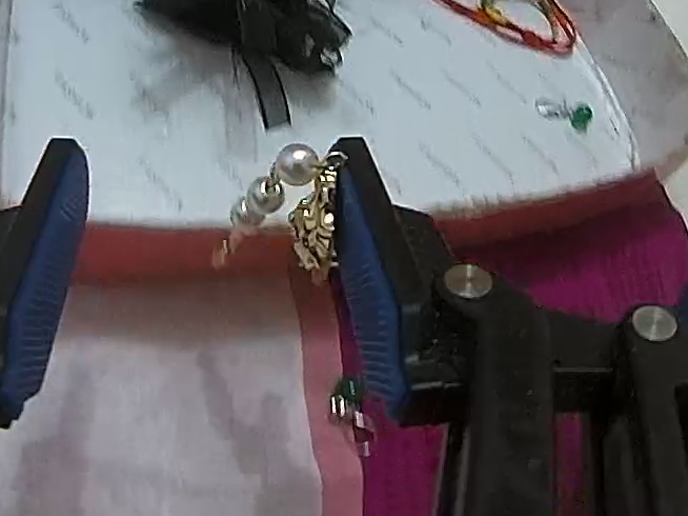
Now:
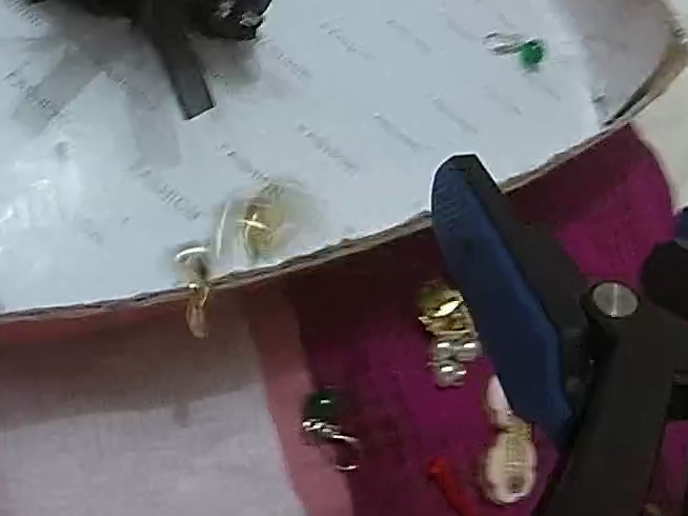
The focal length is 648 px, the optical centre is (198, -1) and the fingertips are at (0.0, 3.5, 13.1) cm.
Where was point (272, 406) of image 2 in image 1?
[307, 379]
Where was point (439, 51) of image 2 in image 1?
[492, 107]
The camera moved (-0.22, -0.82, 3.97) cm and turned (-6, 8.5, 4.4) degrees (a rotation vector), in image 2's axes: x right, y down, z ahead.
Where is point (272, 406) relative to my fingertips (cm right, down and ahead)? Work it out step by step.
Match in image 1: (307, 379)
Lens distortion: large, but it has little effect on this depth
With the camera's turn undone = (307, 379) rotated by (6, -8.5, -4.4) degrees = (231, 282)
Shift in y = 282 − 406 = -124 px
Pixels from centre = 282 − (-1) = 283 px
Depth = (focal length × move down − pixels from centre × move ahead) ÷ shift = (648 × (-0.82) − 283 × 3.97) ÷ (-124) = (-531.36 − 1123.51) ÷ (-124) = -1654.87 ÷ (-124) = 13.3 cm
Right of the camera ≈ 1.8 cm
Down from the camera ≈ 9.8 cm
From the fingertips = (right, down, depth) − fingertips = (1.8, 9.8, 13.3) − (0.0, 3.5, 13.1) = (1.8, 6.3, 0.2) cm
Between the fingers? no
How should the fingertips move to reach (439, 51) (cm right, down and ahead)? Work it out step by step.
Match in image 1: (492, 107)
Lens distortion: too large to triangulate
Depth by eye ≈ 22.5 cm
Right of the camera ≈ 8.8 cm
Down from the camera ≈ 1.9 cm
From the fingertips = (right, down, depth) − fingertips = (8.8, 1.9, 22.5) − (0.0, 3.5, 13.1) = (8.8, -1.6, 9.4) cm
Between the fingers? no
